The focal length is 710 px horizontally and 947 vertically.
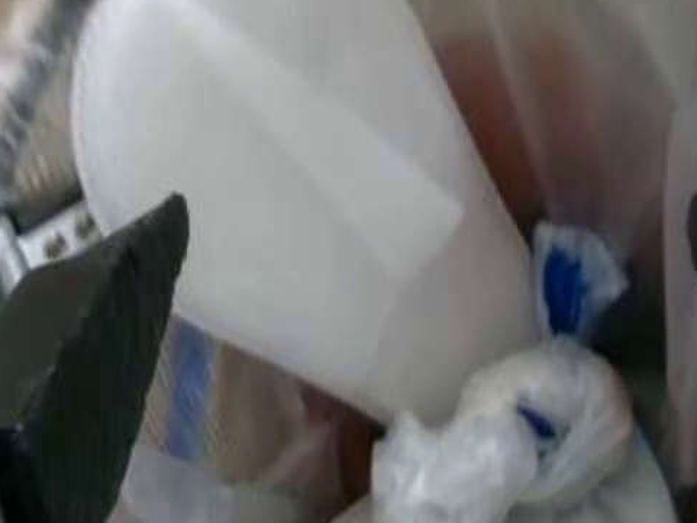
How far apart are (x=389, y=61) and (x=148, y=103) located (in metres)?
0.077

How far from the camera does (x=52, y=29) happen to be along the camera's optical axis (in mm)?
213

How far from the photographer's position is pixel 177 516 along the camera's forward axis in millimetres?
240

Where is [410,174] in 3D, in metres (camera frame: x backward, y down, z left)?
(-0.242, -0.023, -0.022)

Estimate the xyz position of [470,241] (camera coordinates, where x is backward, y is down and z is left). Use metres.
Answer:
(-0.262, -0.006, -0.046)

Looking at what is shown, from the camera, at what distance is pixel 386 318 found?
0.825 ft

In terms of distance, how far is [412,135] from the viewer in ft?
0.782

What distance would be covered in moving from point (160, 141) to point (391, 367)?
4.09 inches

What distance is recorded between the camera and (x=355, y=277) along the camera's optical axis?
242 mm

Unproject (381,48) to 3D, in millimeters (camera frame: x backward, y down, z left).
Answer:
(-227, -52, -11)

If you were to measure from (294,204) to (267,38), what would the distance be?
4.0 cm

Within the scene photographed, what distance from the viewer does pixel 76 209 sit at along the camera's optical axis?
0.713 ft

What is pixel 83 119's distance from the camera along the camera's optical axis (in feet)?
0.662

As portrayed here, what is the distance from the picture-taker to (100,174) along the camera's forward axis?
203 millimetres

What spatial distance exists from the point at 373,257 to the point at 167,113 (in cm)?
7.8

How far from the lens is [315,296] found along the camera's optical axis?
9.30 inches
